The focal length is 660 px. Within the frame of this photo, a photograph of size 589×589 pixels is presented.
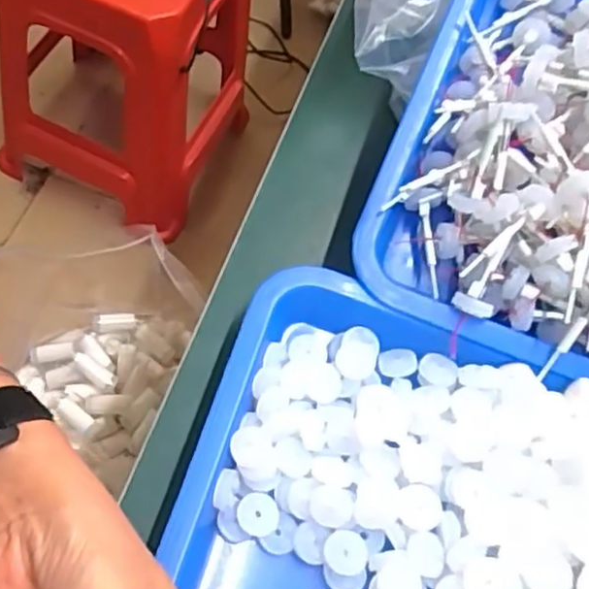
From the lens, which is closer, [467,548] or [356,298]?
[467,548]

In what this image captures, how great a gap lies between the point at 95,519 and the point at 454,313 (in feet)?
0.758

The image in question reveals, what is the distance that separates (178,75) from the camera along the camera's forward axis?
95.1 cm

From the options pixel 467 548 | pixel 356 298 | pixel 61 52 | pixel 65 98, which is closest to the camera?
pixel 467 548

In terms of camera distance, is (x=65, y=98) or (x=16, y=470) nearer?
(x=16, y=470)

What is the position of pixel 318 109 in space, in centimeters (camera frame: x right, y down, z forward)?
(1.4, -13.8, 50.4)

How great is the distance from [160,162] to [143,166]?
31 mm

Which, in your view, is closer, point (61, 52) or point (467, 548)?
point (467, 548)

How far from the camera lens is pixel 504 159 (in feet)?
1.342

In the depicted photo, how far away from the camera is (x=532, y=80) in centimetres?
40.6

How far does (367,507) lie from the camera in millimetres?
350

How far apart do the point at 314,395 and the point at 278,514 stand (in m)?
0.066

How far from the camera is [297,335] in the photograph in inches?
15.31

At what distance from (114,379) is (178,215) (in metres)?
0.545

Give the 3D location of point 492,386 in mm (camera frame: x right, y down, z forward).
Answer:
(100, 48, 384)

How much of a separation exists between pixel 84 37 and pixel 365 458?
774mm

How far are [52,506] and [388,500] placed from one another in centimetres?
17.5

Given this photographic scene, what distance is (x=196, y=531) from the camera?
346 mm

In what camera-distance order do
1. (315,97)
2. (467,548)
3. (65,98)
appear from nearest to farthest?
(467,548) < (315,97) < (65,98)

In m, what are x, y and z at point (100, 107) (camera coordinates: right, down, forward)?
(-0.443, -0.428, 1.439)

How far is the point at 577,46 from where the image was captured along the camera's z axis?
425mm

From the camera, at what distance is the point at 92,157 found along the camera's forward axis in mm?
1081

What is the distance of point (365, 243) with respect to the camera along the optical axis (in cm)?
39.5
